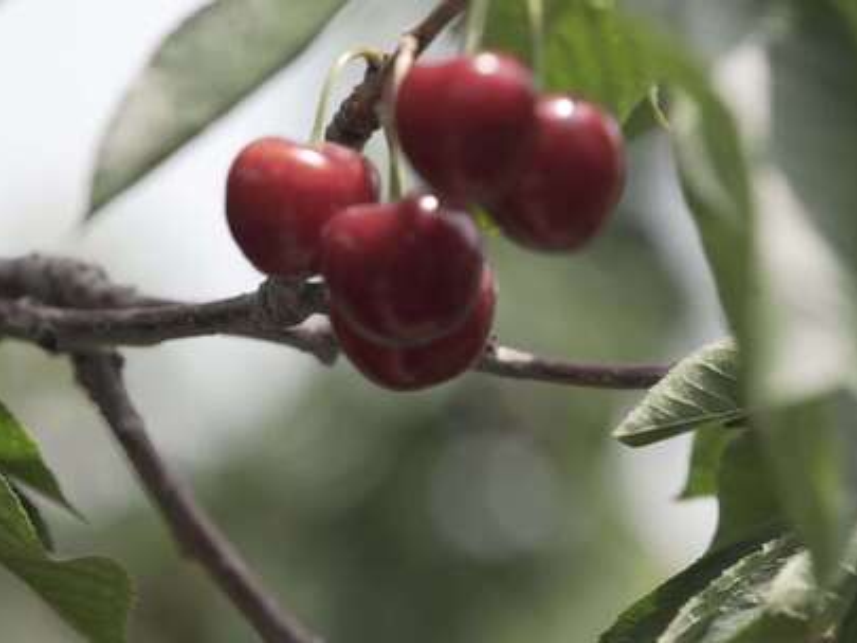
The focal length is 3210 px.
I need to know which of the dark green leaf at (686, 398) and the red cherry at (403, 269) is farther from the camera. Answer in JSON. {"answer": "dark green leaf"}
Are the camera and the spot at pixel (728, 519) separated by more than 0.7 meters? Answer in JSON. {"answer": false}
